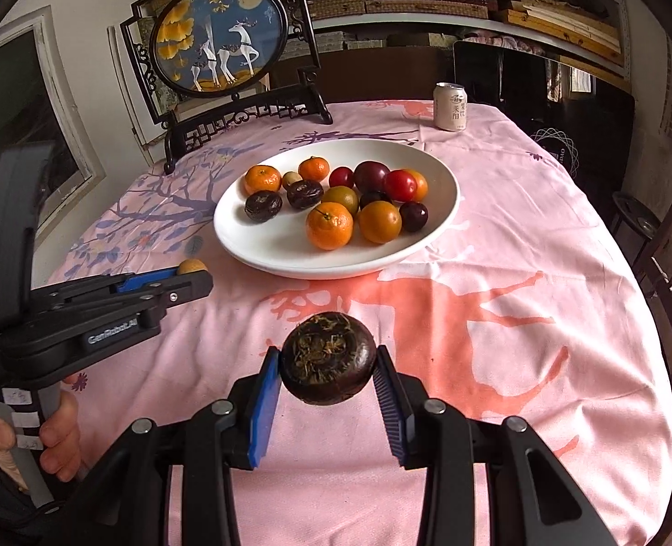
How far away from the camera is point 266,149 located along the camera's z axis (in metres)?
0.458

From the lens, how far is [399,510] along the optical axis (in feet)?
0.344

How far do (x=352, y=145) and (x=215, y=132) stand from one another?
398 mm

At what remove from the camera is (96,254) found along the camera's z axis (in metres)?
0.345

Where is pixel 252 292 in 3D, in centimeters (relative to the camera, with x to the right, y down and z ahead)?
(-7.2, 1.7, 23.6)

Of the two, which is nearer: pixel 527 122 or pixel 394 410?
pixel 394 410

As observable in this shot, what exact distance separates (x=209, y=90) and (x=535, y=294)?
0.680m

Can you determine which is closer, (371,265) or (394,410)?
(394,410)

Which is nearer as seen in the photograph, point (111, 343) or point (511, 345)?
point (111, 343)

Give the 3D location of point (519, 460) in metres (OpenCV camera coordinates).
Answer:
(0.047, 0.047, 0.048)

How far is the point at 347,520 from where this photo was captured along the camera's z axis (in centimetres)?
10.4

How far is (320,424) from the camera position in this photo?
6.07 inches

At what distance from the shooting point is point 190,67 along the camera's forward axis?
431mm

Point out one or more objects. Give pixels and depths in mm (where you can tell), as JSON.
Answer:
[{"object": "plate", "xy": [287, 254], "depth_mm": 255}, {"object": "framed round deer screen", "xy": [223, 44]}, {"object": "dark brown water chestnut", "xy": [328, 357]}, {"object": "pink patterned cloth", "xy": [516, 304], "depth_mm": 186}]

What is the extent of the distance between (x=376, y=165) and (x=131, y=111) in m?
1.546

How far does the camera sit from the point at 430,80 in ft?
3.063

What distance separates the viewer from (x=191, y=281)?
0.538ft

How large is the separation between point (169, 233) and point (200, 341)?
0.203m
